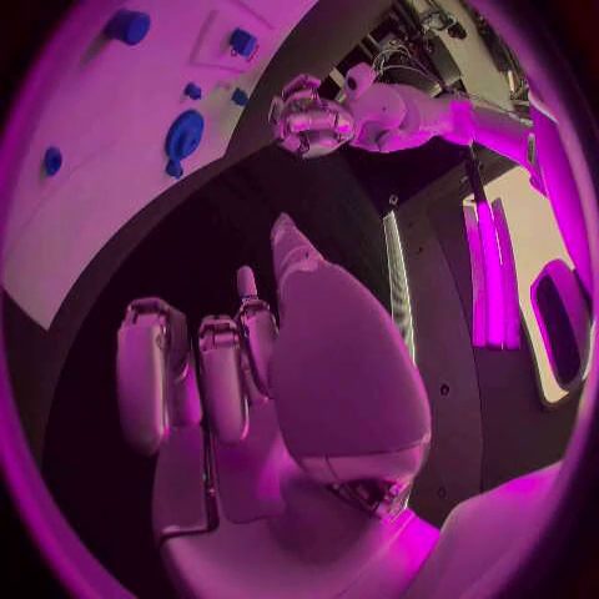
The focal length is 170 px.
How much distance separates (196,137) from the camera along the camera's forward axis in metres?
0.161

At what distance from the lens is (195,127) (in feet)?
0.493

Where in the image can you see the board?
(87, 214)

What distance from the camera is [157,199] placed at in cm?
20.5

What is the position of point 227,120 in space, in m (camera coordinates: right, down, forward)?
(-0.117, -0.252, 0.217)

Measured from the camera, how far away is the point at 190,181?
0.268 m

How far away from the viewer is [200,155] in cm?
22.5

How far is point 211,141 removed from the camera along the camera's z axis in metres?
0.225

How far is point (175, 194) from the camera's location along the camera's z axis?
0.247 m

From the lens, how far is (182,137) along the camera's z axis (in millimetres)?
144
